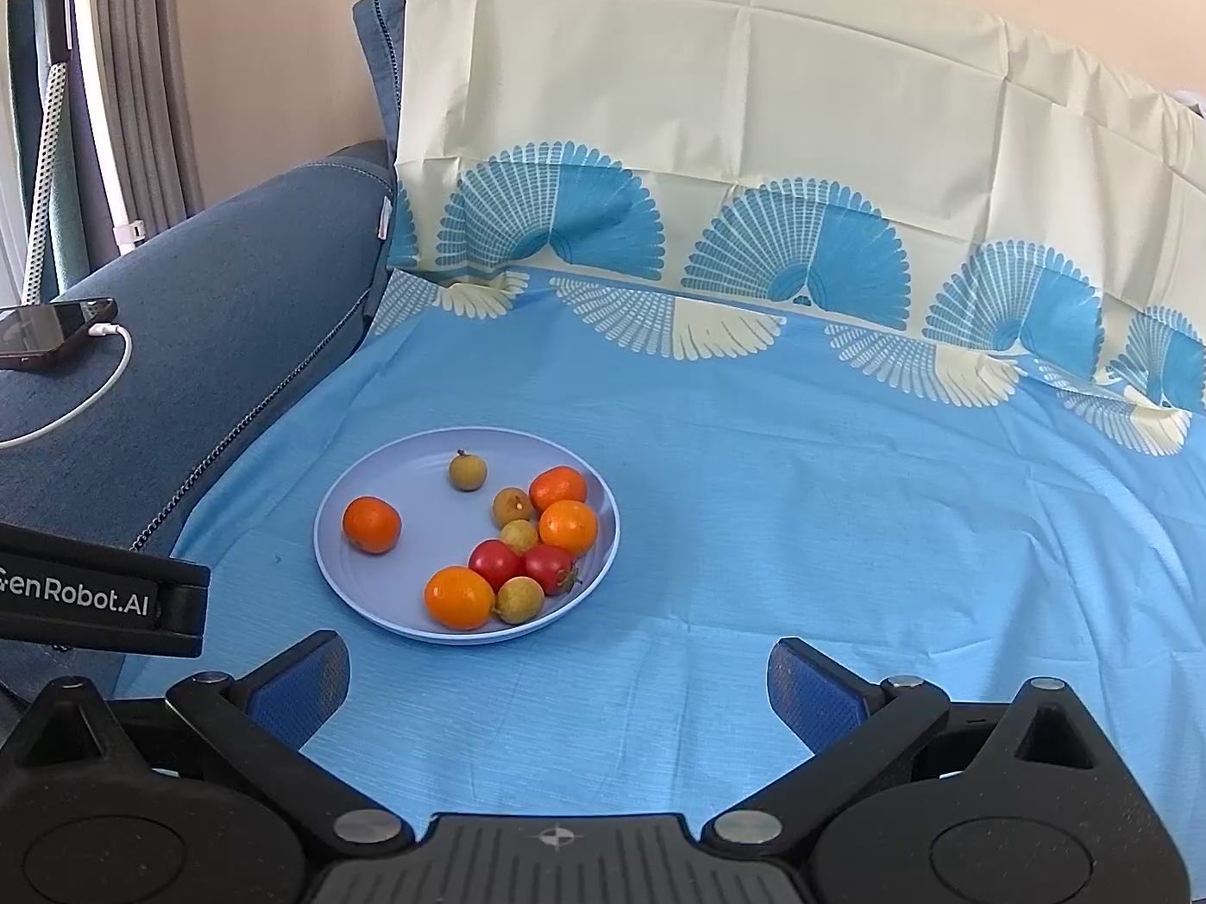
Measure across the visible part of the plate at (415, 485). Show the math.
Physical span ≈ 19.1 cm
Opposite edges: (314, 536), (618, 536)
Span in the image = 618 - 314 = 304 px
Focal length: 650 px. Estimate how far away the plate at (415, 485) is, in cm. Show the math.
Depth = focal length × physical span / span in the image = 650 × 19.1 / 304 = 40.8 cm
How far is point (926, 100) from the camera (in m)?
0.533
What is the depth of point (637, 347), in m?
0.618
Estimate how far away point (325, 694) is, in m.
0.115
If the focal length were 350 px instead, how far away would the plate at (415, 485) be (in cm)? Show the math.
Depth = focal length × physical span / span in the image = 350 × 19.1 / 304 = 22.0 cm
